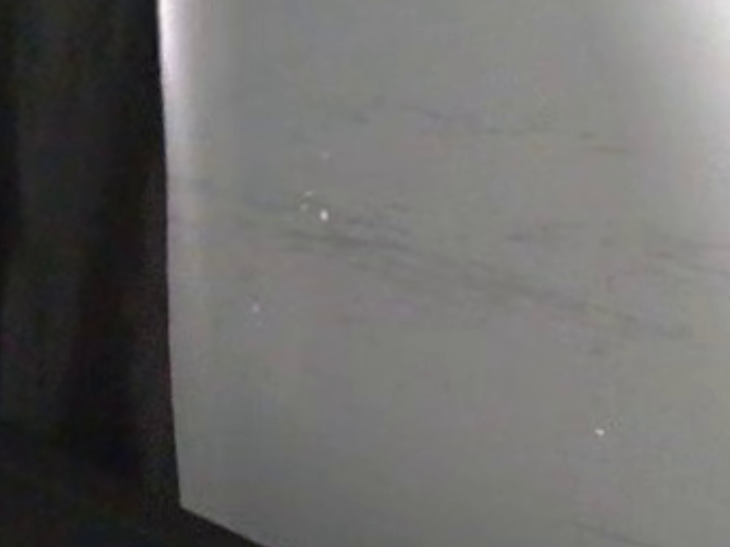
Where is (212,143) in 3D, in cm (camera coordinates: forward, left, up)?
(98.7, 17.1, 14.4)

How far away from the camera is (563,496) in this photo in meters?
0.758

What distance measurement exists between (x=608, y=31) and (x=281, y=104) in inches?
14.12

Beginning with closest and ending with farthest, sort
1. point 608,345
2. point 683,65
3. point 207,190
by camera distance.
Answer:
point 683,65 → point 608,345 → point 207,190

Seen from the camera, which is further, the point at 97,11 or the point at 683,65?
the point at 97,11

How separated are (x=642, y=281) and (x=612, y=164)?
0.100 meters

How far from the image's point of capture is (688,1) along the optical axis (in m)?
0.665

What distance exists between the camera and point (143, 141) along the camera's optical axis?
93.2 cm

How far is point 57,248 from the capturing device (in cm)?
94.2

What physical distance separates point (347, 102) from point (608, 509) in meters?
0.465

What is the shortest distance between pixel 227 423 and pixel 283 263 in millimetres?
220

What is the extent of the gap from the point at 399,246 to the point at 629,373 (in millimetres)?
257

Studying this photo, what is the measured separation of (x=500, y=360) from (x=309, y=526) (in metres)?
0.330

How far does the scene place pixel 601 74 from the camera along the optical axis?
0.708 m

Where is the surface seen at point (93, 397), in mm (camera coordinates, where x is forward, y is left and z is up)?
(962, 305, -141)

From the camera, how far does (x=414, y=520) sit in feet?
2.822

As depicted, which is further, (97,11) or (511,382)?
(97,11)

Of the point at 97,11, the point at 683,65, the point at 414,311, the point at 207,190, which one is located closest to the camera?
the point at 683,65

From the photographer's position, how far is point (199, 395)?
1044 mm

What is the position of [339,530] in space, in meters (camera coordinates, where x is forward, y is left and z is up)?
(0.927, 0.029, -0.288)

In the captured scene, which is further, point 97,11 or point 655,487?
point 97,11

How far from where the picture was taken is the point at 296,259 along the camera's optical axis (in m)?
0.925

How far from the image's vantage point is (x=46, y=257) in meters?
0.943
